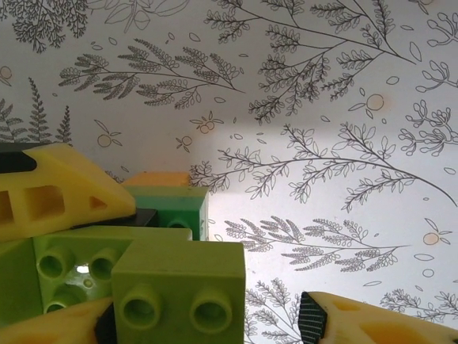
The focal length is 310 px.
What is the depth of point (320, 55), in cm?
16.8
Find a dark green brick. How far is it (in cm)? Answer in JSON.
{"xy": [177, 207], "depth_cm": 11.7}
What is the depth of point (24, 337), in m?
0.070
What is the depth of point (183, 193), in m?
0.136
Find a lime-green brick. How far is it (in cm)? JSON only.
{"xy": [177, 304], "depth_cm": 7.3}
